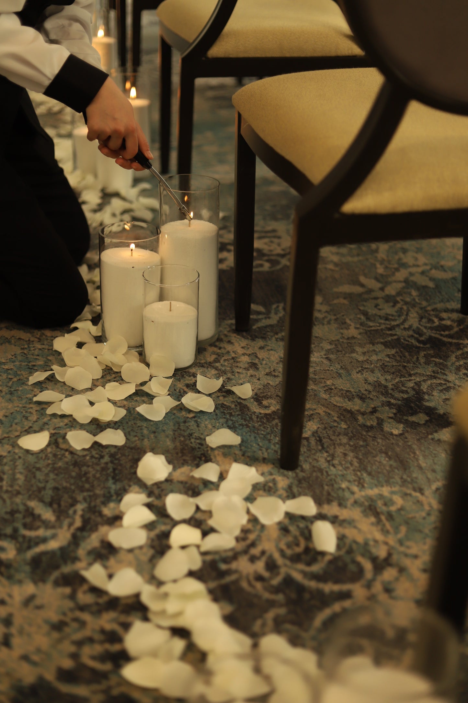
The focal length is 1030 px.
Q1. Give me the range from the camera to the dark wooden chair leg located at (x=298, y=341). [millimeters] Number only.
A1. 1436

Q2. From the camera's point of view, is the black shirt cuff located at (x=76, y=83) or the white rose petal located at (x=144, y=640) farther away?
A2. black shirt cuff

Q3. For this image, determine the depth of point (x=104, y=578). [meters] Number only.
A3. 1.332

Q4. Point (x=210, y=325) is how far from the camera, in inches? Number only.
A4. 71.6

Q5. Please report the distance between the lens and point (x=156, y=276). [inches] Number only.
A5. 68.4

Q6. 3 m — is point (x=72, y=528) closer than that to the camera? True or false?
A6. True.

